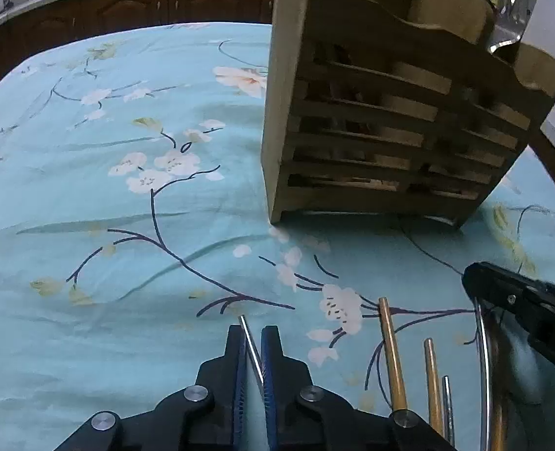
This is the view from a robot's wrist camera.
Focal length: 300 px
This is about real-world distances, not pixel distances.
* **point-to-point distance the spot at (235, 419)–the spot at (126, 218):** 5.0 inches.
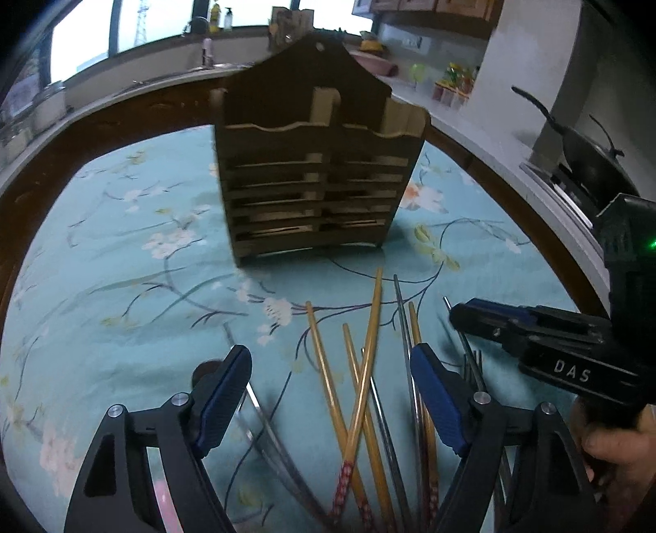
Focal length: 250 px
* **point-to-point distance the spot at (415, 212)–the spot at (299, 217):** 8.5 inches.
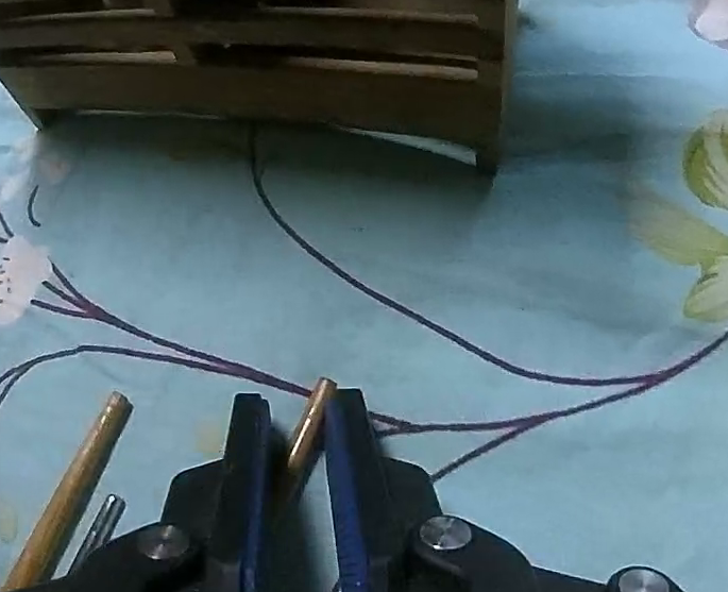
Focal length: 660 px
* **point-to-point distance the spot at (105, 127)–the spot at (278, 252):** 2.8 inches.
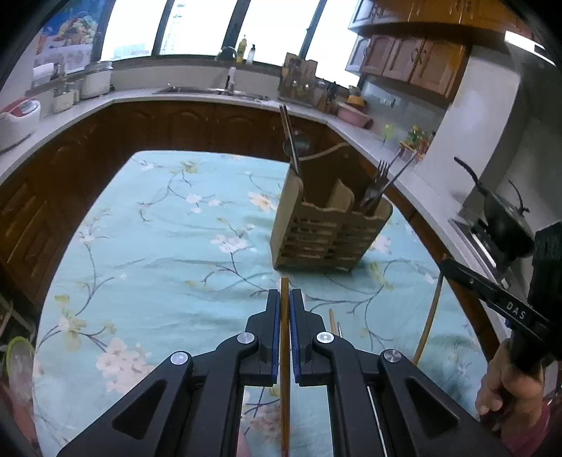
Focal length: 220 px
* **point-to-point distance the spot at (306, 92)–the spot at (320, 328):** 75.3 inches.
